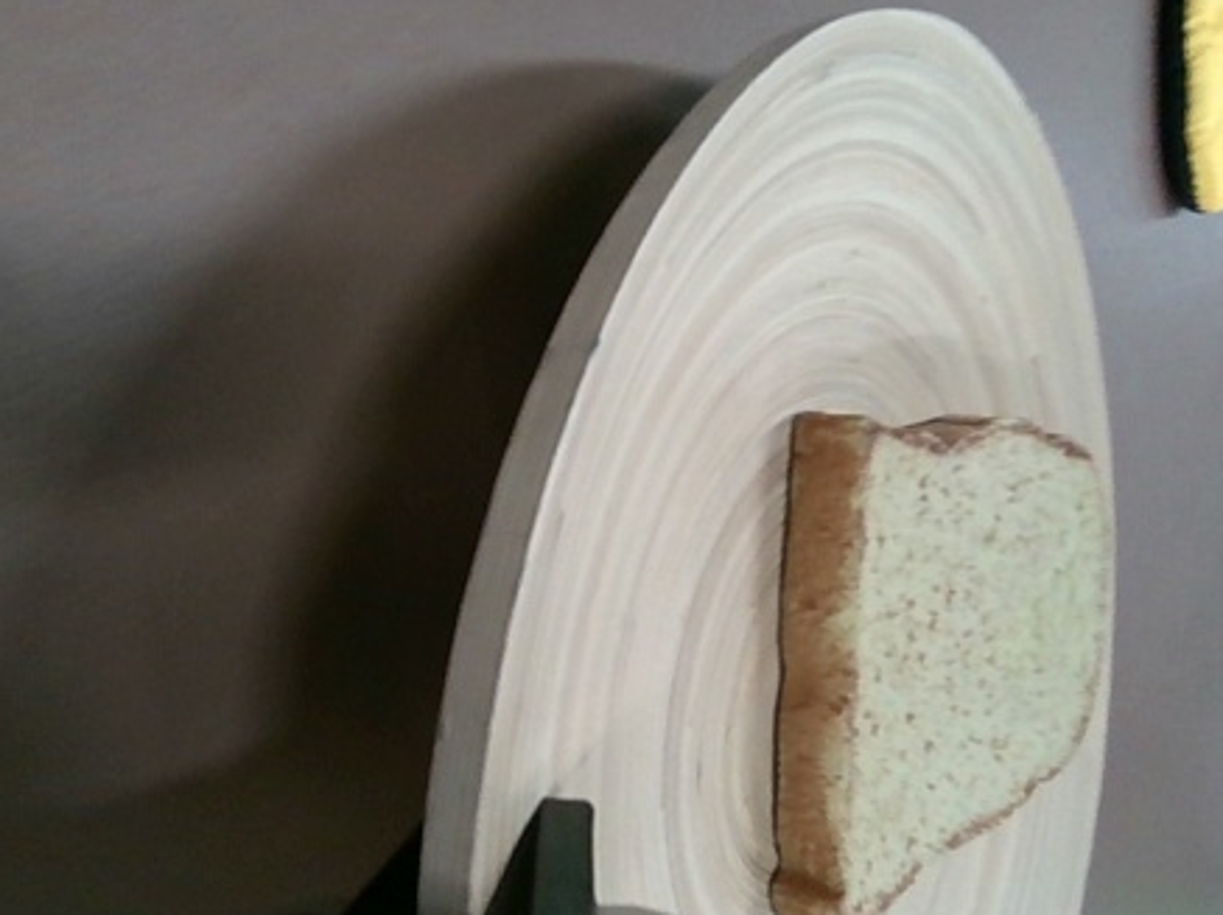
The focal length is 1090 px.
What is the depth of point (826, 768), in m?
0.231
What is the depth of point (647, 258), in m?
0.154
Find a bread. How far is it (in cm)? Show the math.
Location: (944, 580)
Edges: (936, 853), (953, 417)
Size in the image = √((953 - 936)² + (853 - 417)²) = 436 px
Physical size ≈ 10.4 cm
Distance from the camera = focal length · physical size / size in the image = 1090 · 10.4 / 436 = 26.0 cm
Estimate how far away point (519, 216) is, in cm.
20.1
